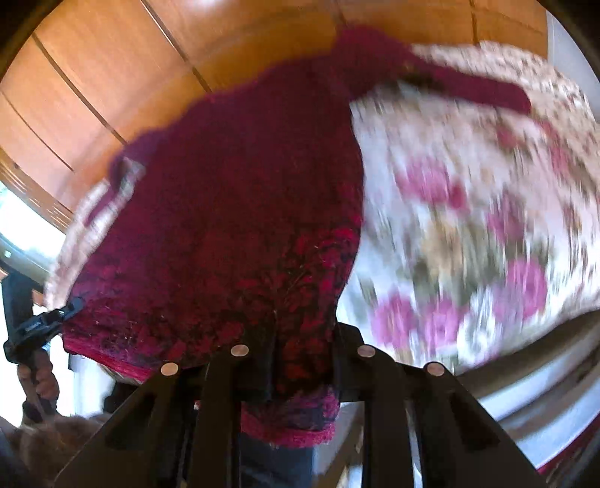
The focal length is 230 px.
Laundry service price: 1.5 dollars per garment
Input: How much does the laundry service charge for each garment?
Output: 1.5 dollars
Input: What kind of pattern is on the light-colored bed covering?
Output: It has a floral pattern with pink and purple flowers.
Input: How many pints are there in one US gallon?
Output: There are 8 pints in one US gallon.
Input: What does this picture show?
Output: A black gripper is over a bed where a dark red long-sleeved garment is spread out, with another gripper and a person's hand visible at the left.
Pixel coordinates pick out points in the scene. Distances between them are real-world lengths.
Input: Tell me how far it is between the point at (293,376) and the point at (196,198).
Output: ~0.221 meters
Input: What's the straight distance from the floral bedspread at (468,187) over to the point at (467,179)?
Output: It's about 0.011 meters.
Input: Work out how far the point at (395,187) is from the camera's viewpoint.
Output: It's about 0.188 meters away.
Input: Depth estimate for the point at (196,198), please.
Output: 0.237 meters or so.
